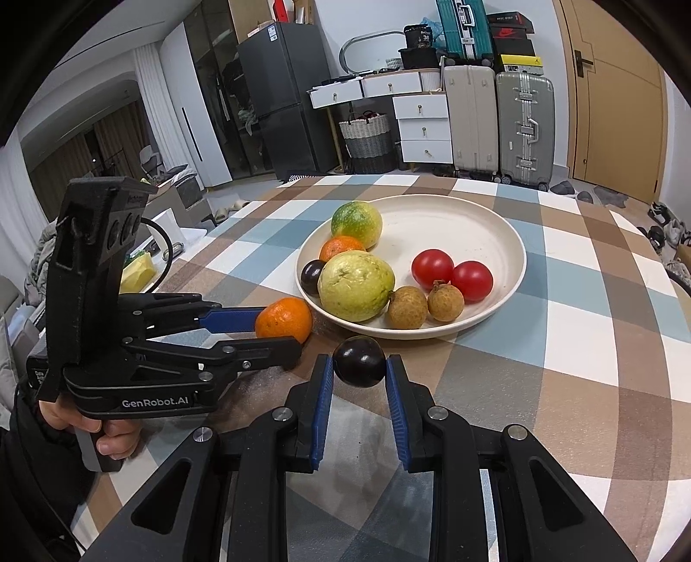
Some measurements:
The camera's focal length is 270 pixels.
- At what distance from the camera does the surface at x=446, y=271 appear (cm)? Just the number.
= 18.3
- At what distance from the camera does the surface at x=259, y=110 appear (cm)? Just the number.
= 167.9
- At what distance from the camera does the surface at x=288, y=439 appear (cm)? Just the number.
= 7.0
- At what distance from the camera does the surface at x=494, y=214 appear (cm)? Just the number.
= 22.2
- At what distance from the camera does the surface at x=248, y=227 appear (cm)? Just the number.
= 38.7
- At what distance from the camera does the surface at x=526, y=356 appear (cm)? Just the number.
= 14.6
